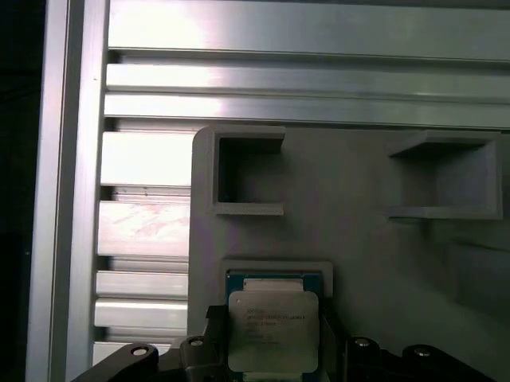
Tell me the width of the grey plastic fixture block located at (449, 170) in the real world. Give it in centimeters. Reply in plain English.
The grey plastic fixture block located at (449, 170) has a width of 4.7 cm.
